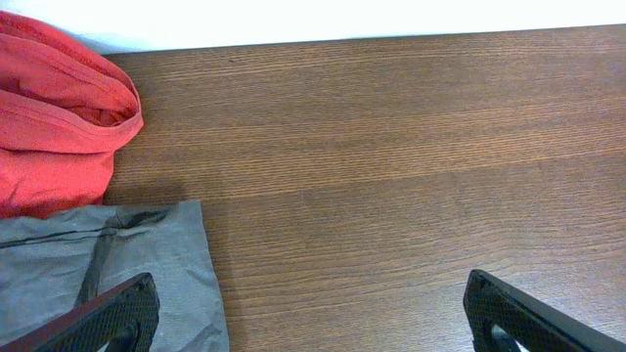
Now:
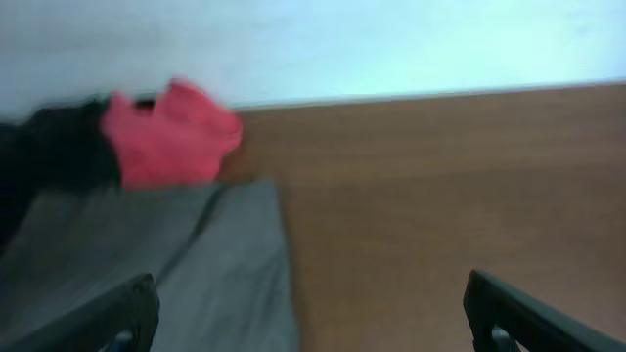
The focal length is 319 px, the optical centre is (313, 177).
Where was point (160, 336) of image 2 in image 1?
out of view
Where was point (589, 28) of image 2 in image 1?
out of view
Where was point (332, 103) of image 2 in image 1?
[287, 46]
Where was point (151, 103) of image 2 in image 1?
out of view
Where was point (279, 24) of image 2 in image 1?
out of view
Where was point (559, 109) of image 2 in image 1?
[602, 64]
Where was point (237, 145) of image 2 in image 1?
[136, 132]
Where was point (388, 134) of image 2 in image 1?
[370, 106]
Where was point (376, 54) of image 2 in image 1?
out of view
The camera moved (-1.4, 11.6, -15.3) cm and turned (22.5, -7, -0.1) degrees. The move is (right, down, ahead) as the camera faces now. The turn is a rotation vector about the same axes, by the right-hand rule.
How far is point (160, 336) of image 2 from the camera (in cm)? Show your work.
In image 1: out of view, so can't triangulate
Depth by eye ≈ 28.5 cm
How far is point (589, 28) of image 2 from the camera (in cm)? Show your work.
In image 1: out of view, so can't triangulate
Depth by eye ≈ 43.4 cm
